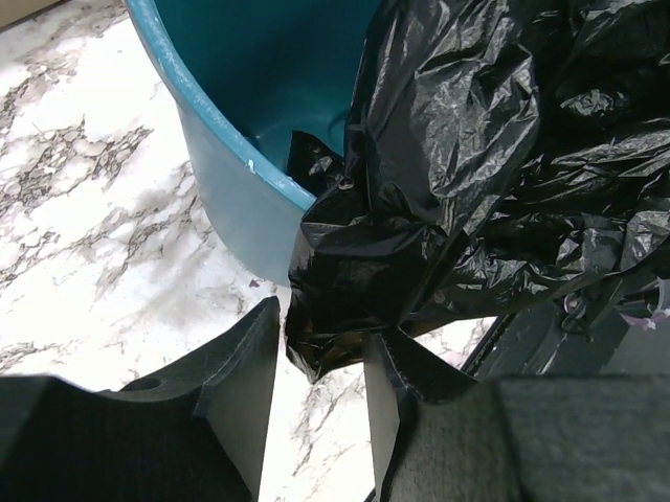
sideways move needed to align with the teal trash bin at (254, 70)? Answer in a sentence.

Relative to the jaws, the side-to-side position of the teal trash bin at (254, 70) is 6.5 centimeters left.

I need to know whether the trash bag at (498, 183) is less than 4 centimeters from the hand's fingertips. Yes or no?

No

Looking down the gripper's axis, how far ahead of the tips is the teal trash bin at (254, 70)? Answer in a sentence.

Moving straight along its axis, the tool tip reaches the level of the teal trash bin at (254, 70) after 26.5 centimeters.

